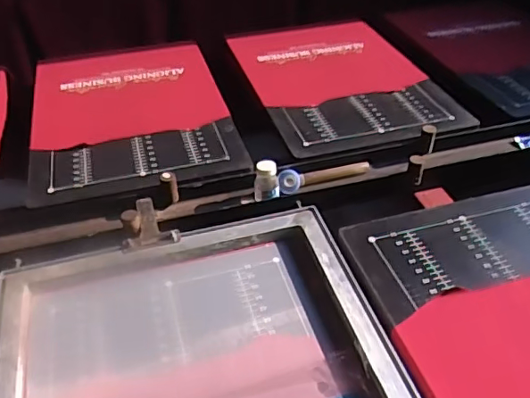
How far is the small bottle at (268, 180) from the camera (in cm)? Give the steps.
Edges: (264, 159), (267, 199)
True size ≈ 6.7 cm
Size in pixels = √((267 − 264)² + (199 − 159)²) = 40 px
Focal length ≈ 530 px
Depth = focal length × true size ÷ size in pixels = 530 × 6.7 ÷ 40 = 88.8 cm
